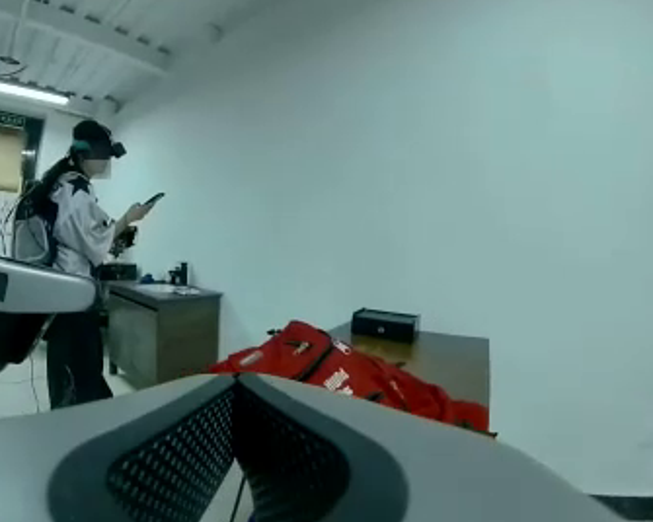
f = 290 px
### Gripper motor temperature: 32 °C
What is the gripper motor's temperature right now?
32 °C

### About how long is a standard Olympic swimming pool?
An Olympic swimming pool is 50 metres long.

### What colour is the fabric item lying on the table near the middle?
Red

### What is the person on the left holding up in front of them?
A phone

### Now determine: the point at (53,106) or the backpack seen at (340,365), which is farther from the camera?
point at (53,106)

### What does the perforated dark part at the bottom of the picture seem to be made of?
It seems to be made of plastic or rubber.

### Based on this photo, what's the distance between the point at (232,351) and the point at (18,39), in m? Round it.
3.6

